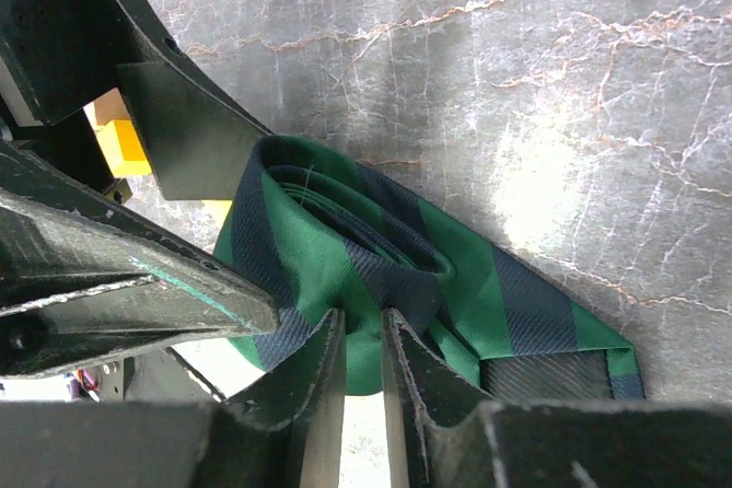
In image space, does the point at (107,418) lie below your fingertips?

Yes.

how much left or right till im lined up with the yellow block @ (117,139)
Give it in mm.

141mm to the left or so.

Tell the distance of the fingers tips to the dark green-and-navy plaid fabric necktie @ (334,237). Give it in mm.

29mm in a straight line.

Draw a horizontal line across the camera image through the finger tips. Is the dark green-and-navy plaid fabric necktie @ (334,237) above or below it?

The dark green-and-navy plaid fabric necktie @ (334,237) appears above the finger tips in the camera image.

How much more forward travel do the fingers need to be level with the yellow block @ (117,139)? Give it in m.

0.142m.

